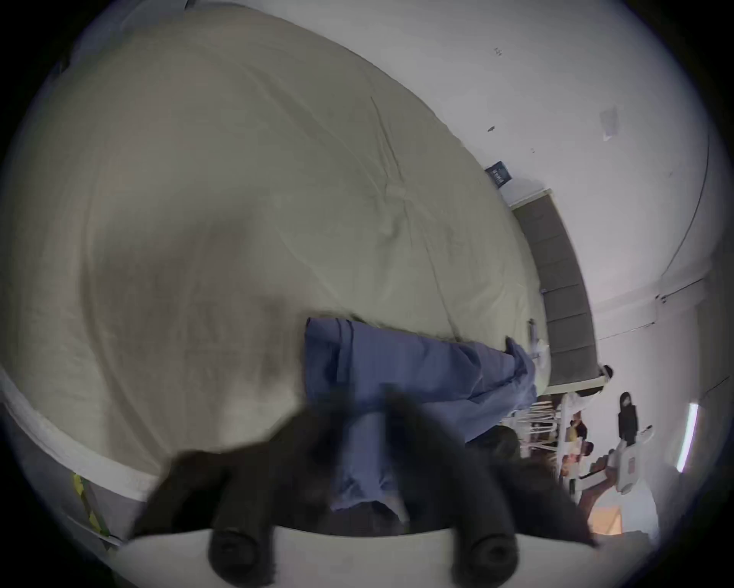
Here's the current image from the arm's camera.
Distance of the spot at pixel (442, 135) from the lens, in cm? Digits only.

61.4

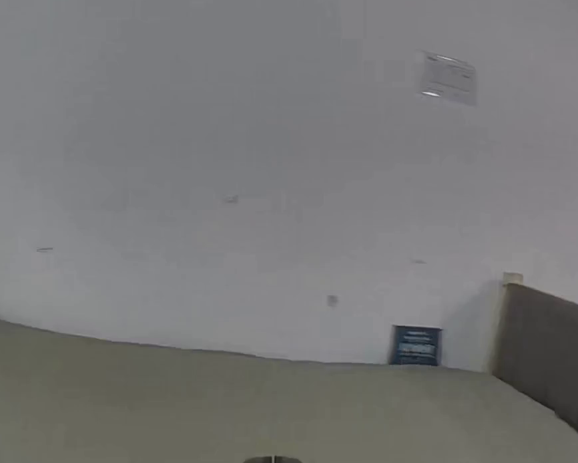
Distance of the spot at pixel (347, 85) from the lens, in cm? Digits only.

116.3

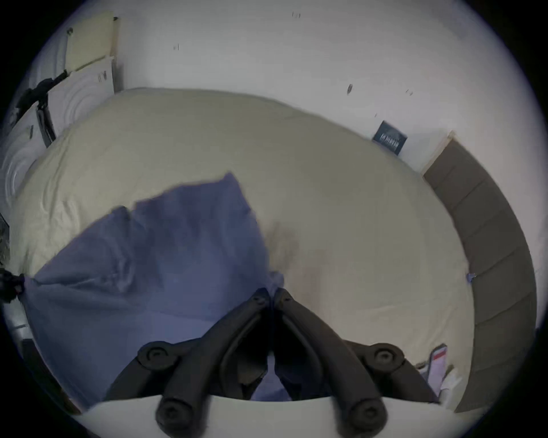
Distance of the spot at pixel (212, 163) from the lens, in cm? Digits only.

29.4

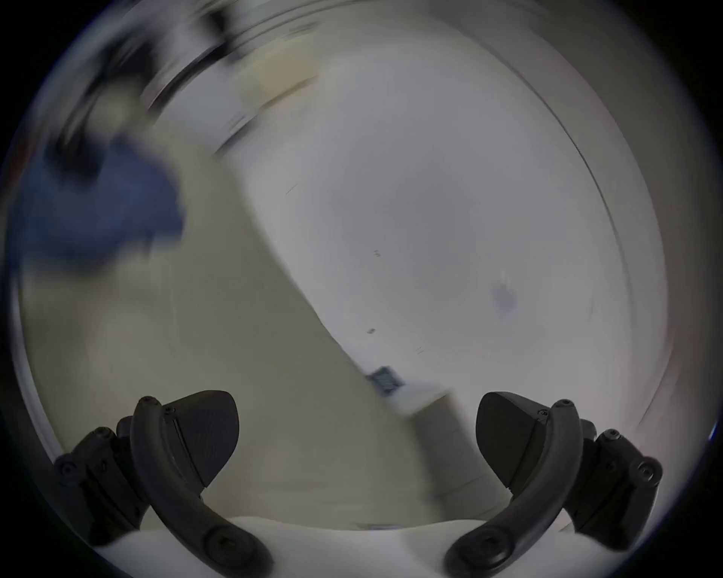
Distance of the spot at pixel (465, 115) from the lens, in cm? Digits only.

104.5

